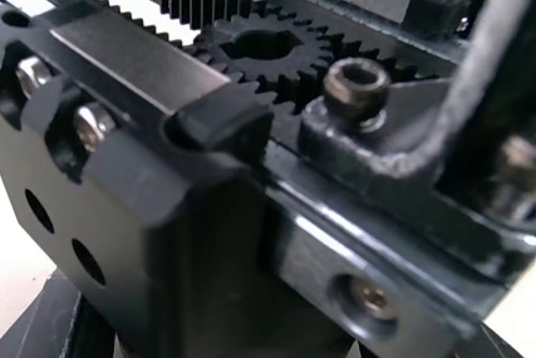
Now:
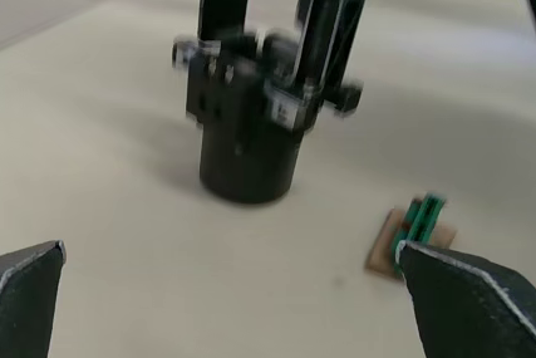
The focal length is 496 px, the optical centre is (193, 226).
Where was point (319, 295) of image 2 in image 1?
out of view
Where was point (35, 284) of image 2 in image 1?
on the gripper
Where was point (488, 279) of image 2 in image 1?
on the gripper
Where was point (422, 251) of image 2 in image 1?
on the gripper
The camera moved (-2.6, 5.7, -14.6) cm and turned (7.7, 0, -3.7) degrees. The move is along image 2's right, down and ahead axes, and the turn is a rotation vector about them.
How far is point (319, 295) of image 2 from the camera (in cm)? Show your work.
Same point in image 1: out of view, so can't triangulate
Estimated depth ≈ 18.8 cm
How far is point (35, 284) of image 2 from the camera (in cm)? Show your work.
Same point in image 1: it moves with the camera, so can't triangulate
Estimated depth ≈ 8.4 cm
